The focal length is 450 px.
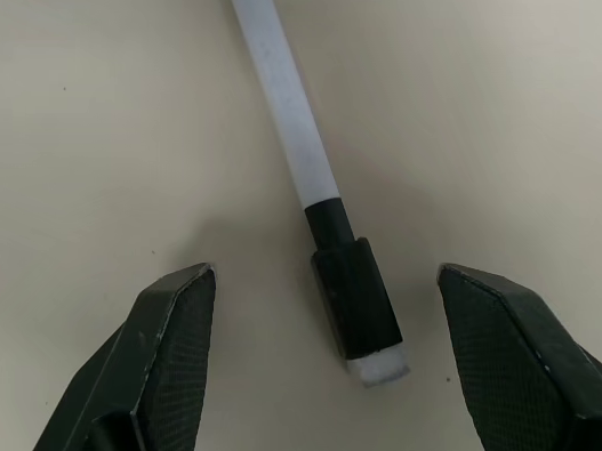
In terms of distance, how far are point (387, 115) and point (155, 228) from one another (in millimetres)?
60

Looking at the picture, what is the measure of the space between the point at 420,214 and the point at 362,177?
0.62 inches

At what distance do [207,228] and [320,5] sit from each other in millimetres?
59

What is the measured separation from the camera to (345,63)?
4.23 inches

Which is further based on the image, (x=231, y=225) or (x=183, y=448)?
(x=231, y=225)

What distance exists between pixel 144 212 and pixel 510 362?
0.08m

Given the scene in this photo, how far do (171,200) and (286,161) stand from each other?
0.03 meters

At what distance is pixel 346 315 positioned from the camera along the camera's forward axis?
9.7 centimetres

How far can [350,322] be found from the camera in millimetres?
96

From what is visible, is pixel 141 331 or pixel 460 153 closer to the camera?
pixel 141 331

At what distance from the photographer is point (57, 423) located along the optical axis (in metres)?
0.06

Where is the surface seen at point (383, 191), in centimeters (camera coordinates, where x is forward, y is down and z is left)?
(10.4, -0.8, -1.9)

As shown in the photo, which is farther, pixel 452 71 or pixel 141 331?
pixel 452 71

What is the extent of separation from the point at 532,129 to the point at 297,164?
58 mm

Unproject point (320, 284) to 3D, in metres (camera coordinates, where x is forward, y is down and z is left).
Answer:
(0.101, 0.013, -0.004)

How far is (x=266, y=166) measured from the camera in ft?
0.35

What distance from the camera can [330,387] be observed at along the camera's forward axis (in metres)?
0.10

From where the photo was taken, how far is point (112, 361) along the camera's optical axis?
0.06 metres

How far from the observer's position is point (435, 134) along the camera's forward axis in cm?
10.8

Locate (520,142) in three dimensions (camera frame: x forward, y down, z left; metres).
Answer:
(0.111, -0.020, -0.053)

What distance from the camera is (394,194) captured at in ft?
0.34
